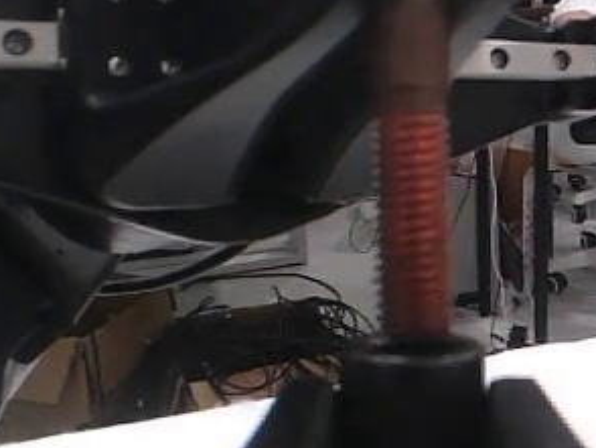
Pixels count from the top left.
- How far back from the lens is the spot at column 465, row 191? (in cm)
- 240.5 centimeters.
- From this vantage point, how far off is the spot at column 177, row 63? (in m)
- 0.156 meters.
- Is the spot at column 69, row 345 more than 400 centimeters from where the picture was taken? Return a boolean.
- False
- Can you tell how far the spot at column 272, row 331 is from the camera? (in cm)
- 204.3 centimeters.
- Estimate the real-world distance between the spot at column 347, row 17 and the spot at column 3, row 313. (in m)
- 0.157 meters.
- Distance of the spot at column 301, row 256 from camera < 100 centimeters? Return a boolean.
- False
